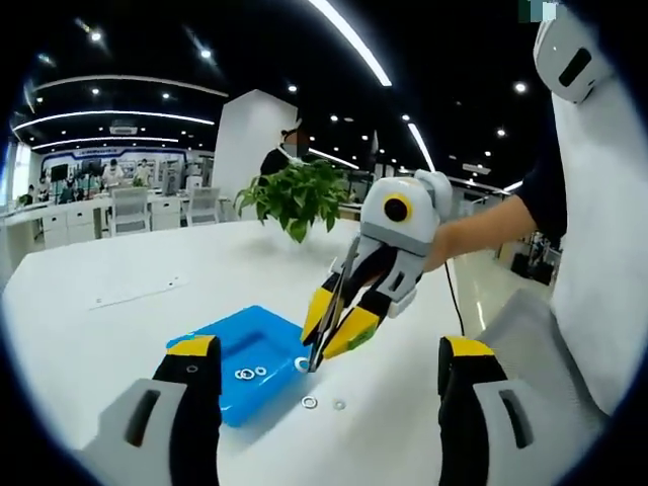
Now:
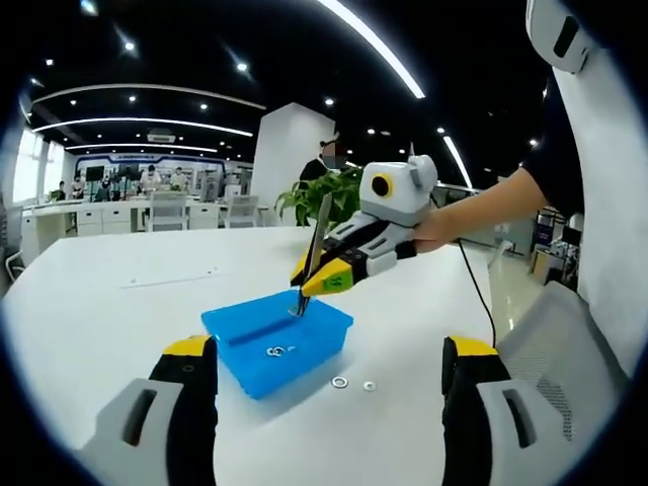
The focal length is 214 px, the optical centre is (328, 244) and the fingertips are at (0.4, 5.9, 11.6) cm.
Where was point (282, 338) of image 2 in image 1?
[251, 359]
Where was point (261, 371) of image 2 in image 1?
[233, 396]
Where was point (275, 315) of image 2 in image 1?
[241, 333]
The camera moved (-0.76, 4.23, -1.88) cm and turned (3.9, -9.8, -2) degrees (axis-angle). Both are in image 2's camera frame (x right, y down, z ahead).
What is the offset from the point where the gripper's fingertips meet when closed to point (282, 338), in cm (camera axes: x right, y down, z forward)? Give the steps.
In image 1: (251, 359)
Lens distortion: too large to triangulate
Estimated depth ≈ 28.2 cm
Right of the camera ≈ -6.5 cm
Down from the camera ≈ 13.6 cm
Offset = (right, down, depth) − fingertips = (-6.5, 13.6, 28.2) − (0.4, 5.9, 11.6) = (-6.9, 7.7, 16.6) cm
Between the fingers? no
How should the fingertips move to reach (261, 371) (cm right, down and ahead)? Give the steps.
In image 1: (233, 396)
Lens distortion: too large to triangulate
Estimated depth ≈ 16.3 cm
Right of the camera ≈ -6.0 cm
Down from the camera ≈ 11.5 cm
Offset = (right, down, depth) − fingertips = (-6.0, 11.5, 16.3) − (0.4, 5.9, 11.6) = (-6.4, 5.6, 4.7) cm
Between the fingers? no
